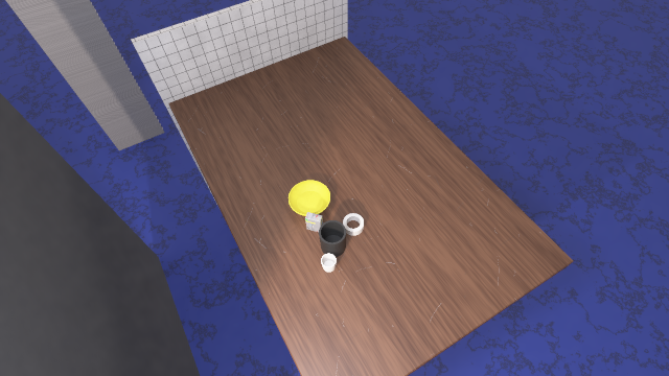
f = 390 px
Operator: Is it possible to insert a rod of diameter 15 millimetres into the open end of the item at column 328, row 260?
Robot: yes
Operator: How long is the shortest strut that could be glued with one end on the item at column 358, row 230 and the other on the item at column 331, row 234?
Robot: approximately 15 millimetres
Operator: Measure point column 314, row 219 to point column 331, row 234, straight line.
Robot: approximately 58 millimetres
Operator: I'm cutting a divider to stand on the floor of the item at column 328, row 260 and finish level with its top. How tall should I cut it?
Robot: approximately 28 millimetres
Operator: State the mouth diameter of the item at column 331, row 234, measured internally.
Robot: approximately 49 millimetres
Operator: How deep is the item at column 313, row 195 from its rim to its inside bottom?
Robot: approximately 20 millimetres
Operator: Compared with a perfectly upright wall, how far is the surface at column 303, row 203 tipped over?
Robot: approximately 89°
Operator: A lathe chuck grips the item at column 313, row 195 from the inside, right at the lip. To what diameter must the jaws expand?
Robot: approximately 94 millimetres
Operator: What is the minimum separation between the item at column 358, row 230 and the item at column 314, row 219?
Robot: approximately 44 millimetres
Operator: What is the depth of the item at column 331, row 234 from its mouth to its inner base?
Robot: approximately 58 millimetres
